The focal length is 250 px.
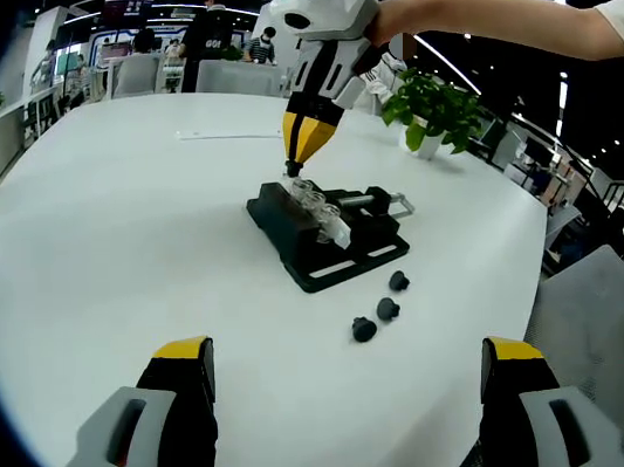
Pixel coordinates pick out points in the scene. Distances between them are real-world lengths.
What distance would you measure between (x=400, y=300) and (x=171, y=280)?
0.666ft

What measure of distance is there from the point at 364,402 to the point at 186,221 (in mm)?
227

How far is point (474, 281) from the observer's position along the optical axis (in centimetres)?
26.5

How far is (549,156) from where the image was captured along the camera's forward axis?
2.850m

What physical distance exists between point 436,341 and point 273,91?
1.279 meters

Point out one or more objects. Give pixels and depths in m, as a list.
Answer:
- stoppers [388, 308]: 0.189 m
- vise [358, 255]: 0.249 m
- potted plant [434, 109]: 0.626 m

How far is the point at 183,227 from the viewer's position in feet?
0.742

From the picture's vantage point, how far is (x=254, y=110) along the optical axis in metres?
0.715

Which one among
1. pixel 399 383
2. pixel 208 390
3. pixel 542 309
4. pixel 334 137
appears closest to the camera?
pixel 208 390

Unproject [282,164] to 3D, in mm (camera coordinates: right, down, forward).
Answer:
(-51, -116, 404)

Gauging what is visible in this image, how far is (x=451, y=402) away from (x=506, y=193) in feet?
3.509

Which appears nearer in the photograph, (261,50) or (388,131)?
(388,131)

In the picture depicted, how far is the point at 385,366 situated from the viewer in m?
0.156

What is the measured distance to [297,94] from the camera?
0.717ft

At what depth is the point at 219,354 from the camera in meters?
0.140

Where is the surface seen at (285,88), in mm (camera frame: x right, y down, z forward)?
(-393, -1832, 2749)

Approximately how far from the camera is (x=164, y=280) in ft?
0.564

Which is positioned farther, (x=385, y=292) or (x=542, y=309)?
(x=542, y=309)
